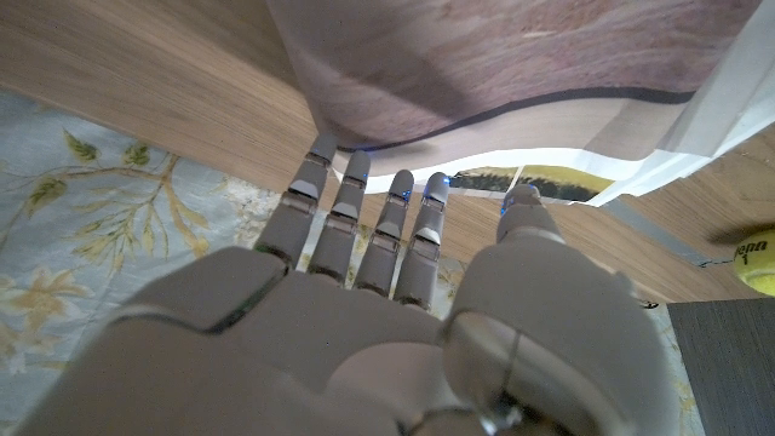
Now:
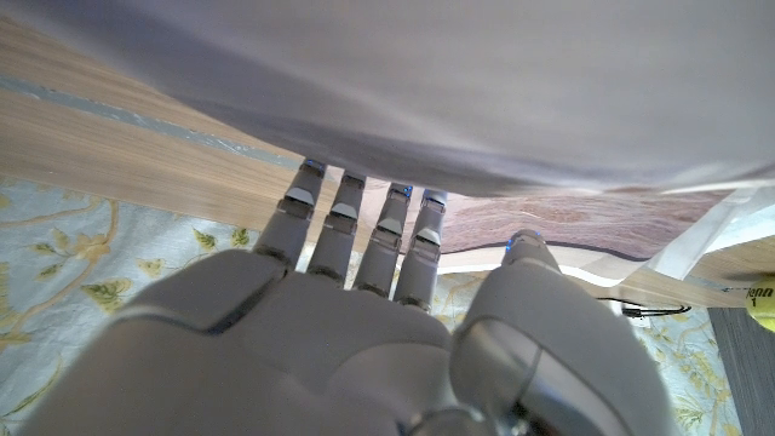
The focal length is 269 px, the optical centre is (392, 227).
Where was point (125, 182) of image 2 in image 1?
out of view
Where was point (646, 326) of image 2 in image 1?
hidden
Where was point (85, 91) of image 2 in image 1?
out of view
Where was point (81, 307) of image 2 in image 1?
out of view
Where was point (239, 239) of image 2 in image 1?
[136, 155]
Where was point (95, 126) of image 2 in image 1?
out of view
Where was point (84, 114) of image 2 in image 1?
out of view
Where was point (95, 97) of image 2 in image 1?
out of view
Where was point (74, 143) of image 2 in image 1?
out of view
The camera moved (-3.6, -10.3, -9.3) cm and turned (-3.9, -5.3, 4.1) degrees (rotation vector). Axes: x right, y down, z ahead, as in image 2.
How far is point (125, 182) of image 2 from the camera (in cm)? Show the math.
Same point in image 1: out of view, so can't triangulate
Depth by eye ≈ 32.0 cm
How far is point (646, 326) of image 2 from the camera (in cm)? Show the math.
Same point in image 1: hidden, so can't triangulate
Depth by eye ≈ 72.1 cm
